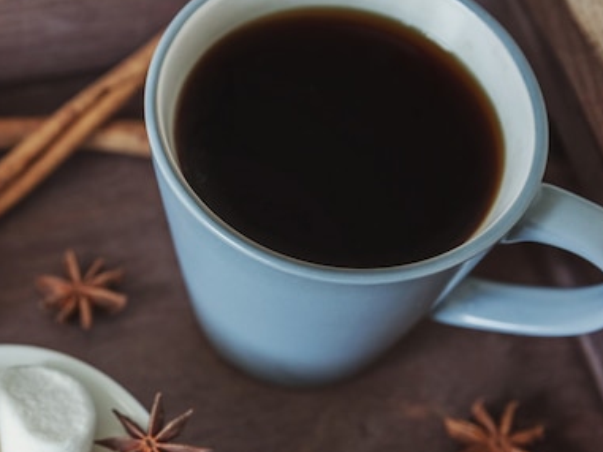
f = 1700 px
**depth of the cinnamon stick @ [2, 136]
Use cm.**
I'd estimate 43.8 cm.

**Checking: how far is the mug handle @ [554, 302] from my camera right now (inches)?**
Around 15.6 in.

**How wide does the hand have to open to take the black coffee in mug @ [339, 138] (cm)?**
It's about 7.4 cm across.

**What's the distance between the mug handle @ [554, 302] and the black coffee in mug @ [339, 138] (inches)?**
roughly 2.5 in

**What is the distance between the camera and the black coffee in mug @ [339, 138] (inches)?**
The black coffee in mug @ [339, 138] sits about 15.4 in away.

